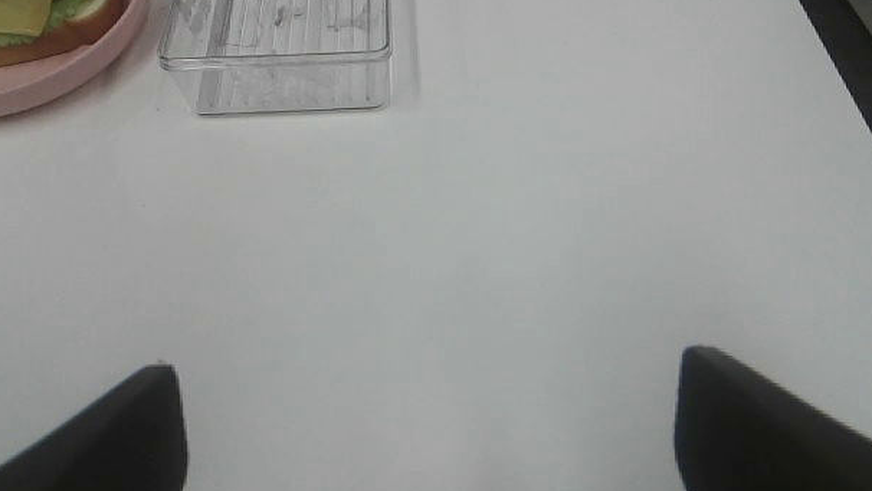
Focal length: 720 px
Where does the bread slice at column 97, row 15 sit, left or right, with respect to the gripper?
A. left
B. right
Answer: A
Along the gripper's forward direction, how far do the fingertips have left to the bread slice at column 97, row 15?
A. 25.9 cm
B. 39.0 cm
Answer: B
